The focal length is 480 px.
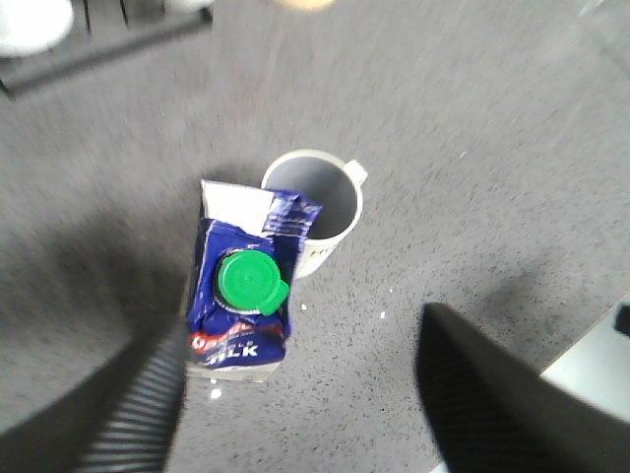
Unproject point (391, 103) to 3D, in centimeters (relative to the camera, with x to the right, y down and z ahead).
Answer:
(9.0, -13.2, 57.6)

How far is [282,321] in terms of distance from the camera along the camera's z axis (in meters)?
0.256

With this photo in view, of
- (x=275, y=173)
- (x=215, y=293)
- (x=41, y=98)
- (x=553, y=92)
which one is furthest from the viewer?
(x=553, y=92)

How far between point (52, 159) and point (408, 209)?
351 mm

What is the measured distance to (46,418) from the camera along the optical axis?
2.94 inches

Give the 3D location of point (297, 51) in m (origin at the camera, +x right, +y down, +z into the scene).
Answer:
(-0.022, -0.197, 0.586)

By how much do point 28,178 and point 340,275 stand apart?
0.298m

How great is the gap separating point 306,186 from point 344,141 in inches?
5.06

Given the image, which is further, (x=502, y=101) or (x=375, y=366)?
(x=502, y=101)

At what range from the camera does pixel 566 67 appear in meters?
0.657

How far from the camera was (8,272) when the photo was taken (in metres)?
0.401

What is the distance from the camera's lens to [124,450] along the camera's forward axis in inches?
3.03

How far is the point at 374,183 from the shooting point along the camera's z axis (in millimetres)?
522

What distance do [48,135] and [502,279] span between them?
18.43 inches

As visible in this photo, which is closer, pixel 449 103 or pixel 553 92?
pixel 449 103

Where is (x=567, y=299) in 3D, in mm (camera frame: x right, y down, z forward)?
(260, 87, 503)

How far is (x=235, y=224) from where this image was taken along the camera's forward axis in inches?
10.36

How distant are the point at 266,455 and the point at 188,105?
13.62 inches

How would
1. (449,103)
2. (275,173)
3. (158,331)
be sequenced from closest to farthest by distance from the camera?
(158,331) < (275,173) < (449,103)

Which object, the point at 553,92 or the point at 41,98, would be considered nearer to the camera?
the point at 41,98

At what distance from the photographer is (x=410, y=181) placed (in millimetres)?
532

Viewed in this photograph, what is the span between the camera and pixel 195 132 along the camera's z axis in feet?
1.651

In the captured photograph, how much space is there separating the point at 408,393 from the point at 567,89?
1.502 feet
